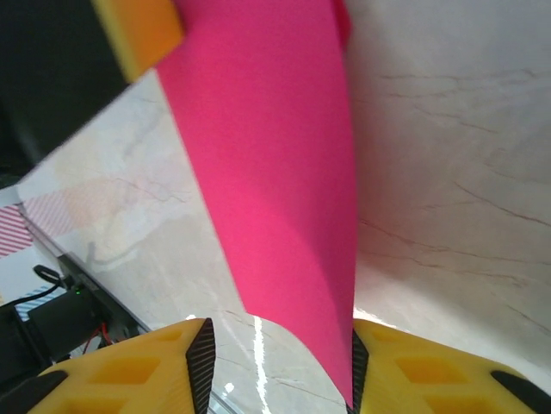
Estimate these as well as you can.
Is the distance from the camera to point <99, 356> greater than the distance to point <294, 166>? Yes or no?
no

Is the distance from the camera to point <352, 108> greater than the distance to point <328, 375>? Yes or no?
no

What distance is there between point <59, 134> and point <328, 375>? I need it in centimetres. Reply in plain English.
Estimated: 13.7 cm.

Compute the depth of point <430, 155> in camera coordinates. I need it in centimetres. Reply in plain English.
8.4 cm, roughly.

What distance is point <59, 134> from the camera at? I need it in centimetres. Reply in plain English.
Point <59, 134> sits about 9.8 cm away.

